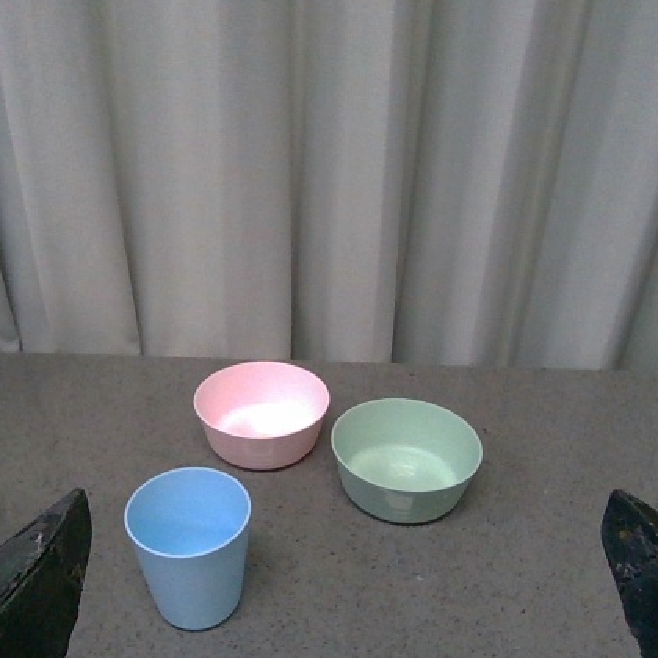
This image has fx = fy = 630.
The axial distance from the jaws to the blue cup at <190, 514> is 24.3cm.
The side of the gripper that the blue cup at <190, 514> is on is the left.
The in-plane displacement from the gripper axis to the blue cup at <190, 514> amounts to 7.2cm to the left and 23.2cm down.
